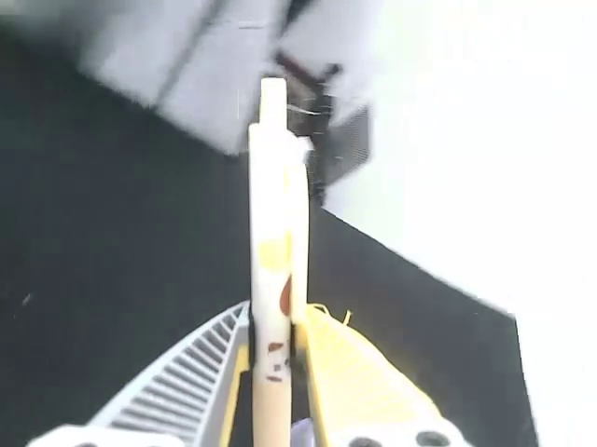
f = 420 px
From the lens, the spot at [428, 112] is about 94.9cm away.
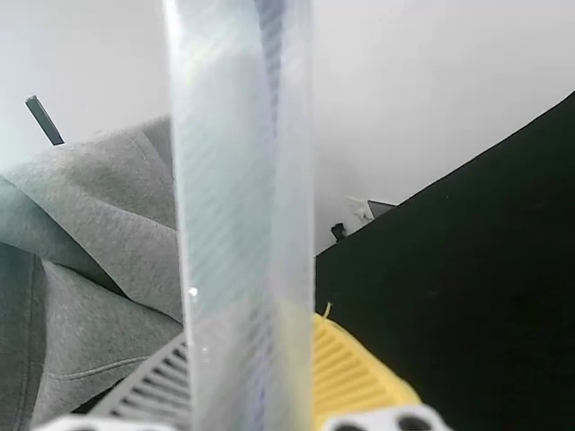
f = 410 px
From the lens, the spot at [517, 44] is about 71.7cm away.
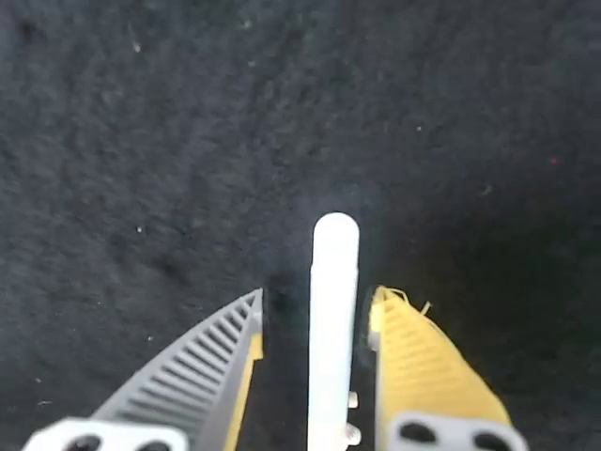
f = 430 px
From the lens, the spot at [147, 352] is about 15.6cm away.
